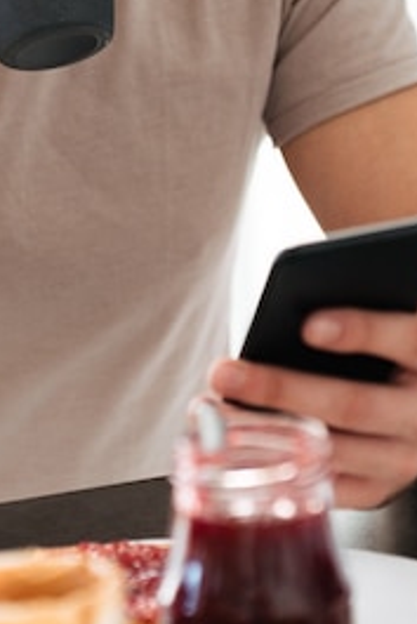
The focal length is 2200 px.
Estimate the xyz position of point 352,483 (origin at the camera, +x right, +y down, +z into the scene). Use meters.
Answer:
(0.08, 0.10, 1.31)

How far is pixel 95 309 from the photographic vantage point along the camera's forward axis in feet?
5.86

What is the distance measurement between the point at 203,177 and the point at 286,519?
941mm

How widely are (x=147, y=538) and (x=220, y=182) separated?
58 centimetres

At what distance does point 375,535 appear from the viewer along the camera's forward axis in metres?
1.31

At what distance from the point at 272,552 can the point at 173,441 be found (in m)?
0.93

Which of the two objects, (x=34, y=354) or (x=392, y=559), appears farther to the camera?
(x=34, y=354)

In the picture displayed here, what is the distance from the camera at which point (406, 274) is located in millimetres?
1184

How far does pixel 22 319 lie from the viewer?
5.80 ft

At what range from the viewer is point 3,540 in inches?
52.1

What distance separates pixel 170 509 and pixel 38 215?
460 millimetres

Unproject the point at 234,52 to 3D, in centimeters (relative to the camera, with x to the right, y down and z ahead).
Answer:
(2, -22, 184)

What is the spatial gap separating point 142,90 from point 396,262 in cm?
67

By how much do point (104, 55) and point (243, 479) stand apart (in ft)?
3.07

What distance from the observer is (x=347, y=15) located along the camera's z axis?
6.09 feet

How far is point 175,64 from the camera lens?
182 centimetres

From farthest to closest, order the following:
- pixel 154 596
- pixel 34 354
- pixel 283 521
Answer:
1. pixel 34 354
2. pixel 154 596
3. pixel 283 521

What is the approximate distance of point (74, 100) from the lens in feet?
5.86

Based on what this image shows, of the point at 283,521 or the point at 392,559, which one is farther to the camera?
the point at 392,559

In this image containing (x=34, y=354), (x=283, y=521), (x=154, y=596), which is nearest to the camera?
(x=283, y=521)

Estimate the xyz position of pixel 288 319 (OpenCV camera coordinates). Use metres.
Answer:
(0.04, 0.00, 1.19)

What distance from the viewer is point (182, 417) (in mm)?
1847

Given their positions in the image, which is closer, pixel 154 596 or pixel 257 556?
pixel 257 556
